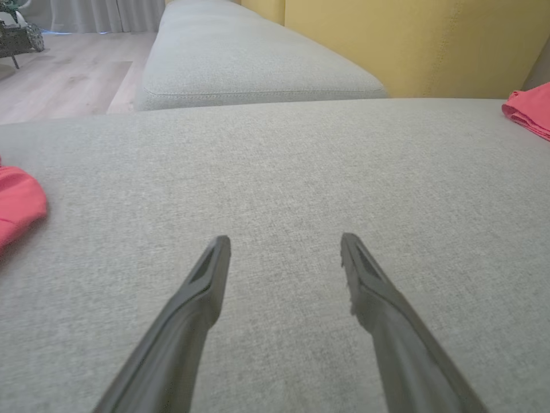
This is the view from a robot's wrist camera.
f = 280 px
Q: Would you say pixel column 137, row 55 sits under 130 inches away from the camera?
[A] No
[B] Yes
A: [B] Yes
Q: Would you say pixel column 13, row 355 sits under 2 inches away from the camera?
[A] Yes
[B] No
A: [B] No
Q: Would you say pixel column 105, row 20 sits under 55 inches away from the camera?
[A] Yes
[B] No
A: [B] No
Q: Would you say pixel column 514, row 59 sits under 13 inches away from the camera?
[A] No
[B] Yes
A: [A] No
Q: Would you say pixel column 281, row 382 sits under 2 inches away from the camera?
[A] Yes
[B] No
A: [B] No
